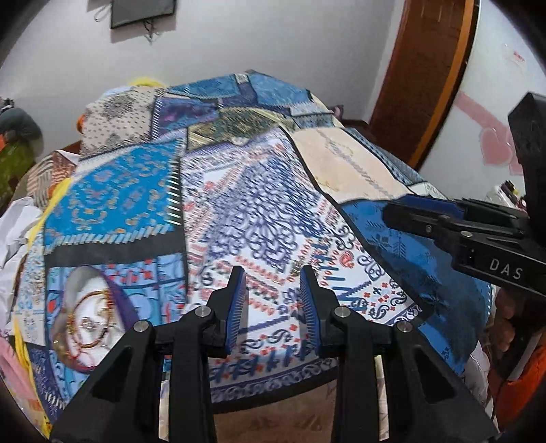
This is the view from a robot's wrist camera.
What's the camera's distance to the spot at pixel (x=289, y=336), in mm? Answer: ~115 mm
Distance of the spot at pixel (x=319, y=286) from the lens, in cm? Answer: ~9 cm
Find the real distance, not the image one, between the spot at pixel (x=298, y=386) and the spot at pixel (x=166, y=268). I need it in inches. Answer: ~6 in
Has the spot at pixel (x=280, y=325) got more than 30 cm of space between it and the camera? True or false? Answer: false
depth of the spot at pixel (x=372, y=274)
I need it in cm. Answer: ~15 cm
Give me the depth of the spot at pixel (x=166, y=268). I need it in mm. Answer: ~177 mm
